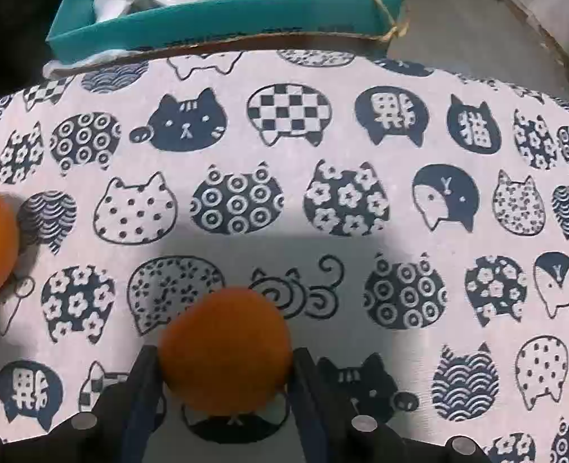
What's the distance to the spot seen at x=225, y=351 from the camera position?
3.7 inches from the camera.

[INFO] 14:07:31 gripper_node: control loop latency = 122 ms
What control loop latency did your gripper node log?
The gripper node logged a control loop latency of 122 ms.

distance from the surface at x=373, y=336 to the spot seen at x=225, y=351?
~2.8 inches

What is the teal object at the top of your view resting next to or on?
The teal object is at the far edge of the patterned white cloth.

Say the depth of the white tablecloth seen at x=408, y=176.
The depth is 6.3 inches.

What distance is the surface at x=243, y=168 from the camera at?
6.2 inches, roughly.

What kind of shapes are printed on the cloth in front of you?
The cloth is printed with dark cat shapes filled with patterns such as dots, checks and stripes.

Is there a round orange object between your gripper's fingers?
Yes, a round orange object is between my gripper's fingers.

